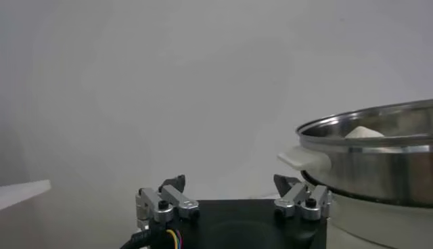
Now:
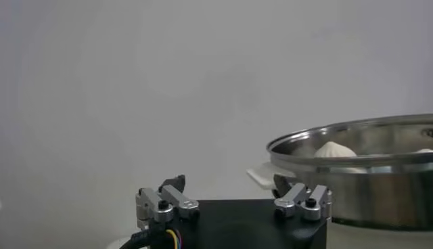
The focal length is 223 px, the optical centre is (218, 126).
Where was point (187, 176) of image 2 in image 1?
[214, 162]
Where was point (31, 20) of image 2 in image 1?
[68, 19]
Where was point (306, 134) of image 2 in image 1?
[336, 119]
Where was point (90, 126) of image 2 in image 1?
[123, 116]
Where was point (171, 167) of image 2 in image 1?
[199, 154]
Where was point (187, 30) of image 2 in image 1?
[212, 20]
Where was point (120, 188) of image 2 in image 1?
[152, 174]
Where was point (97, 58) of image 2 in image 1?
[128, 51]
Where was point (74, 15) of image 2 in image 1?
[105, 11]
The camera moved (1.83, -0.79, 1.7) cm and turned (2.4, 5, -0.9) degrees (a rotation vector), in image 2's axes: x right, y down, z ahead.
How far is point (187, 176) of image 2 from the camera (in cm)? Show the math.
Match in image 1: (214, 162)
Lens distortion: small
With the camera's turn undone = (214, 162) rotated by (-2.4, -5, 0.9) degrees = (194, 172)
Disparity in x = 194 - 187 = 7 px, too small to triangulate
Depth by eye ≈ 63.6 cm
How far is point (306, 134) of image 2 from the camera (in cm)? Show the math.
Match in image 1: (336, 119)
Lens distortion: small
With the camera's turn undone = (336, 119) rotated by (-2.4, -5, 0.9) degrees = (312, 130)
Disparity in x = 312 - 306 = 6 px, too small to triangulate
Depth by eye ≈ 46.3 cm
